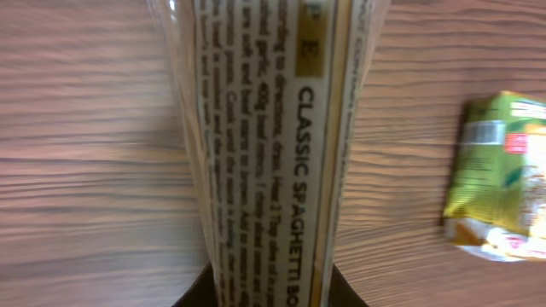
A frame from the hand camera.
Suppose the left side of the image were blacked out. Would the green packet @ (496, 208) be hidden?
no
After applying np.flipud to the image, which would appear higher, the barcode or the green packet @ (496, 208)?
the green packet
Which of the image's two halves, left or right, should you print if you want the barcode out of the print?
left
